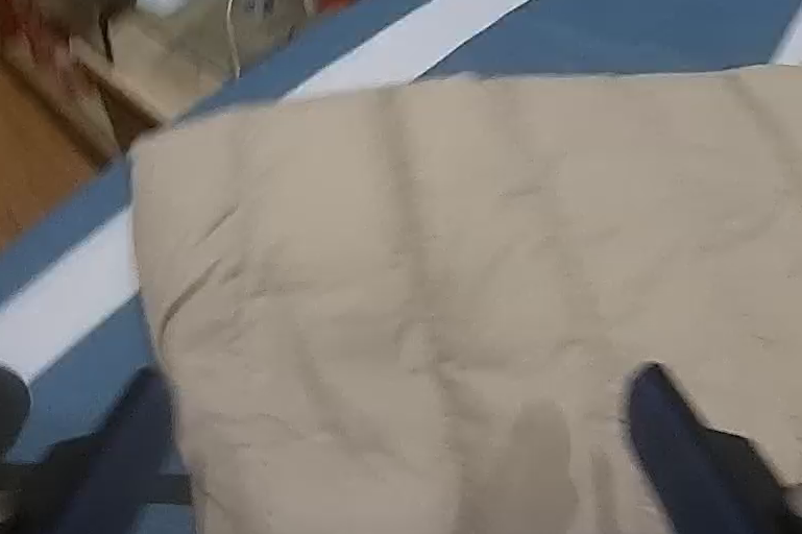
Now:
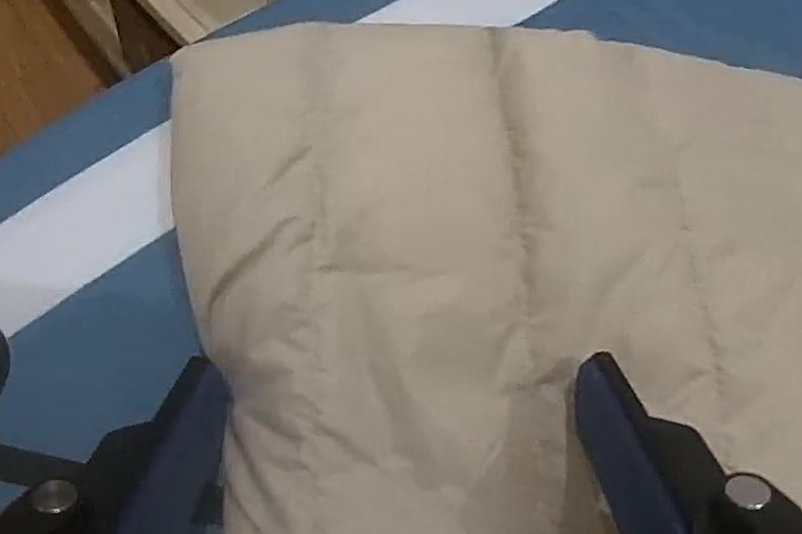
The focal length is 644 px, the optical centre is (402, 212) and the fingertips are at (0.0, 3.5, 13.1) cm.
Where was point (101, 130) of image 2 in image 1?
[84, 216]
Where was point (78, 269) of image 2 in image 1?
[75, 324]
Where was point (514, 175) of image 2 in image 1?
[403, 202]
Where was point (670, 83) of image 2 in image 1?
[546, 106]
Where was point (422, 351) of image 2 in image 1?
[333, 347]
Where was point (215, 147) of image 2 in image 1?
[162, 217]
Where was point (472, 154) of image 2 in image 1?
[365, 191]
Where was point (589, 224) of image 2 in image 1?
[469, 232]
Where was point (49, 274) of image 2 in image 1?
[55, 329]
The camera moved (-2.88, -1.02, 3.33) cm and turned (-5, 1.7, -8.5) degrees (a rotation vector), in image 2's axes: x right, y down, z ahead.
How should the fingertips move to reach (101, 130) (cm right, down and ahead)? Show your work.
In image 1: (84, 216)
Lens distortion: too large to triangulate
Depth by eye ~ 16.0 cm
Right of the camera ~ -8.1 cm
Down from the camera ~ -2.2 cm
Offset = (right, down, depth) - fingertips = (-8.1, -2.2, 16.0) - (0.0, 3.5, 13.1) = (-8.1, -5.7, 2.9) cm
If I closed now, would that point be between the fingertips? no
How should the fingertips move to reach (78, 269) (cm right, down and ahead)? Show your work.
In image 1: (75, 324)
Lens distortion: large, but it has little effect on this depth
Without the rotation = (75, 324) rotated by (5, -1.7, 8.5) degrees = (44, 217)
Shift in y = 217 - 269 = -52 px
Pixels from centre = 217 - 212 = 5 px
Depth = (focal length * move down - pixels from centre * move ahead) / shift = (644 * (-1.02) - 5 * 3.33) / (-52) = (-656.88 - 16.65) / (-52) = -673.53 / (-52) = 13.0 cm
Right of the camera ~ -7.2 cm
Down from the camera ~ 1.3 cm
Offset = (right, down, depth) - fingertips = (-7.2, 1.3, 13.0) - (0.0, 3.5, 13.1) = (-7.2, -2.2, -0.1) cm
If I closed now, would that point be between the fingertips? no
